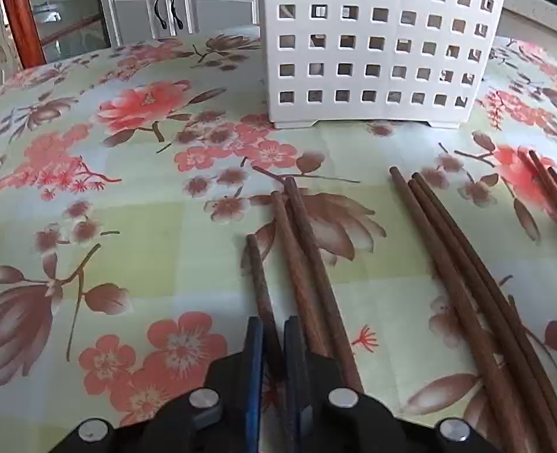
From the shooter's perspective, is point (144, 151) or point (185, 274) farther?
point (144, 151)

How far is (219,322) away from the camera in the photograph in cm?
13.6

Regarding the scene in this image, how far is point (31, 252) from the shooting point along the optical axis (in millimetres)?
159

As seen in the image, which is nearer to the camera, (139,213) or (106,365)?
(106,365)

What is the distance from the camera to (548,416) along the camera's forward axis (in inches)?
3.82

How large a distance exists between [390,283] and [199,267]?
3.24 inches

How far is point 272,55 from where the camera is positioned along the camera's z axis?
7.22 inches

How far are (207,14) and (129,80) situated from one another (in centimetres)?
63.0

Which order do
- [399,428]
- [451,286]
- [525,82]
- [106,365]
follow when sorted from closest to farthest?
[399,428] < [106,365] < [451,286] < [525,82]

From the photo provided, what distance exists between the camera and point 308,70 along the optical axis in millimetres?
193

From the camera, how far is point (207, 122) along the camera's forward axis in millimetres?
231

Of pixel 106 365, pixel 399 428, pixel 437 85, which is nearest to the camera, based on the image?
pixel 399 428

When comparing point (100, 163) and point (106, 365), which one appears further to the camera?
point (100, 163)

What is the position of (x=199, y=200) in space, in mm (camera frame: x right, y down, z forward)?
(-40, -13, 181)

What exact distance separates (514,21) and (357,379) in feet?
1.93

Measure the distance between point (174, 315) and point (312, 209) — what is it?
0.272 ft

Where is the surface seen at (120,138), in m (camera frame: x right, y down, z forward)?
(-0.108, -0.061, 0.225)

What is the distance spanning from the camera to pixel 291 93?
20.4 cm

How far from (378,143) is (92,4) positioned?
1.45 metres

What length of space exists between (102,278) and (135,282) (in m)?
0.02

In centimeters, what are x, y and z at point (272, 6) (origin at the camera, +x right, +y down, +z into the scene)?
(-0.3, -11.4, 16.1)

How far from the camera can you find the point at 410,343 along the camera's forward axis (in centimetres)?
12.8

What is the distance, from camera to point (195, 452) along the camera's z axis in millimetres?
62
